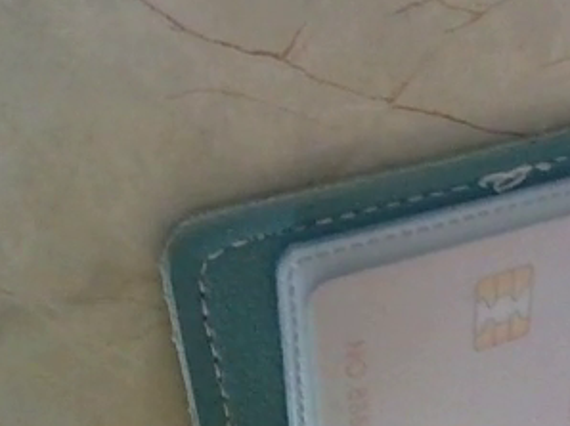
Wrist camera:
Question: Is distance camera to the credit card at (484,386) smaller than 4.6 cm?
Answer: No

Question: Is distance camera to the spot at pixel (171,266) smaller than 10 cm?
Answer: Yes

Question: Is distance camera to the spot at pixel (312,405) smaller than 7.2 cm?
Answer: No

Question: Is distance camera to the spot at pixel (37,4) smaller than 3.5 cm?
Answer: No

Question: Is distance camera to the spot at pixel (153,220) smaller than 4 cm?
Answer: No

